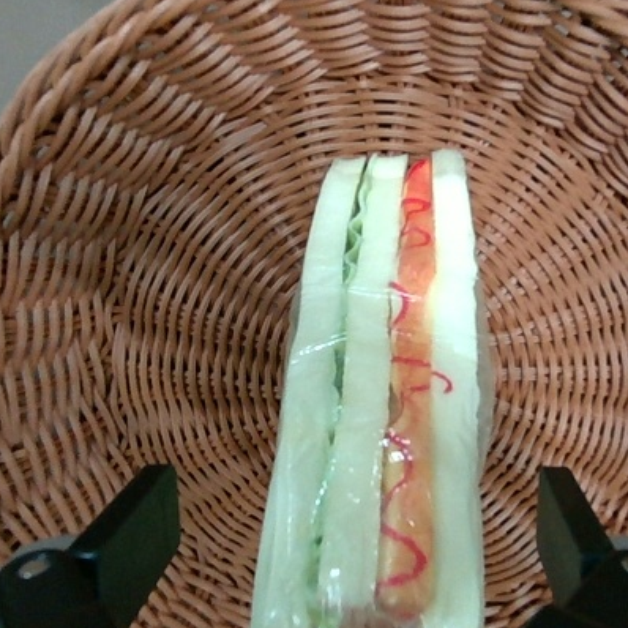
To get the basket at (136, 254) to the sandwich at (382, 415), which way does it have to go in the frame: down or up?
down

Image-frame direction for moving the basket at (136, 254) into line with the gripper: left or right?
right

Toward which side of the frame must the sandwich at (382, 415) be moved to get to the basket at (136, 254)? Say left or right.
left

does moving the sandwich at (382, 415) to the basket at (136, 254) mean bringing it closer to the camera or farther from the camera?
farther

